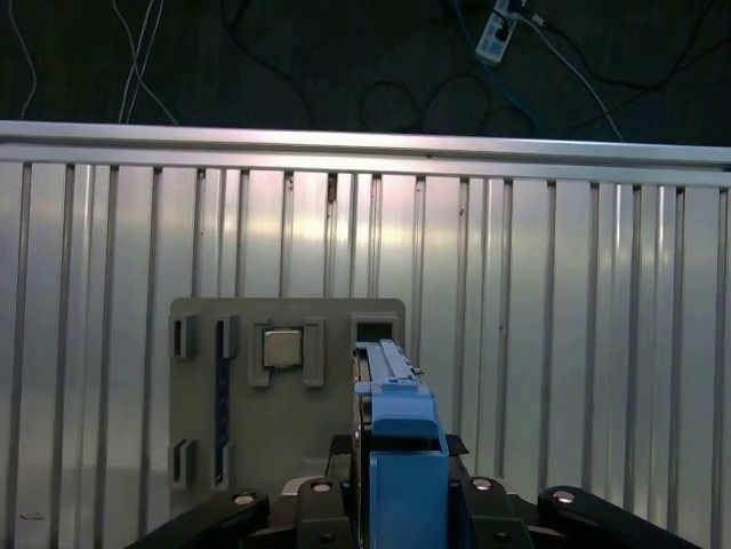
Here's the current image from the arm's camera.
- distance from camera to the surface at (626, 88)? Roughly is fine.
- 1284 mm
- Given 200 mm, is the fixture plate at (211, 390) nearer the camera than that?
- no
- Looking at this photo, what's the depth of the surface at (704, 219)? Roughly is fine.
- 412 mm
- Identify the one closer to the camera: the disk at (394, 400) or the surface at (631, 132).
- the disk at (394, 400)
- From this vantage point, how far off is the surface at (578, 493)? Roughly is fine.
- 109 mm
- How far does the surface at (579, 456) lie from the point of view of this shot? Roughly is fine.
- 406 mm
